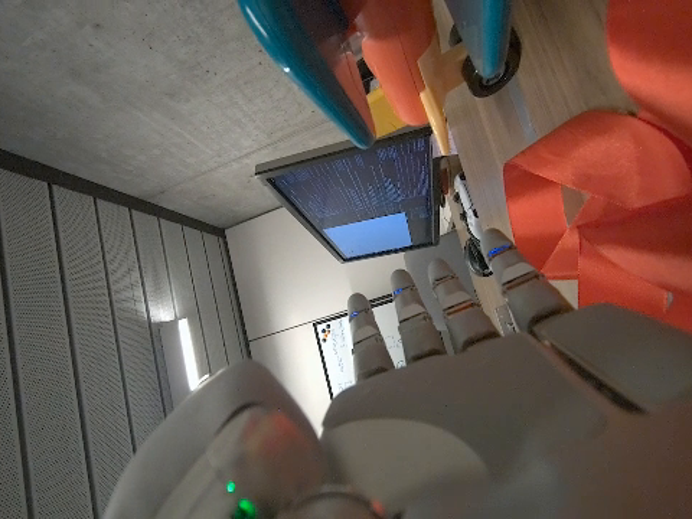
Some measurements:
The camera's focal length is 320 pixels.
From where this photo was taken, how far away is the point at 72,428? Somewhere near 116 cm.
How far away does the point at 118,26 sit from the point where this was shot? 107 cm, roughly.
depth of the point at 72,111 128 cm, roughly.
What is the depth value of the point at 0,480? It's 94 cm away.
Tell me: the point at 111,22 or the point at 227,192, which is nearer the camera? It looks like the point at 111,22 is nearer.
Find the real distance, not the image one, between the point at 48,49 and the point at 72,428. Best guess: 118 cm.
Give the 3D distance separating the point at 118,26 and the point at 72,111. The distance is about 42 cm.
